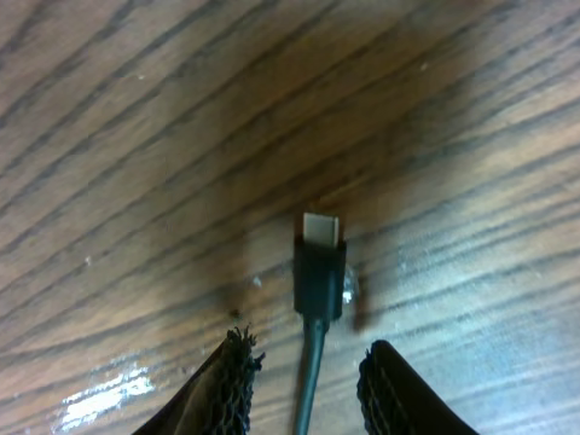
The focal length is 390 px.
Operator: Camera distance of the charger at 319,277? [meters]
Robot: Estimated at 0.093 meters.
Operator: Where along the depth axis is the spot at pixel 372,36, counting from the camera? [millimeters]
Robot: The spot at pixel 372,36 sits about 75 millimeters away.
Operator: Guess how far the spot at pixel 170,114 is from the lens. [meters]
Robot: Close to 0.087 meters.
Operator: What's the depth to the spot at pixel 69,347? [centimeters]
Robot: 11.9 centimeters from the camera.
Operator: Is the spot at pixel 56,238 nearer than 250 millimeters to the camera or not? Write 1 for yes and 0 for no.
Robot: 1
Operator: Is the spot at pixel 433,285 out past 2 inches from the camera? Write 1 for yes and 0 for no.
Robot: 1
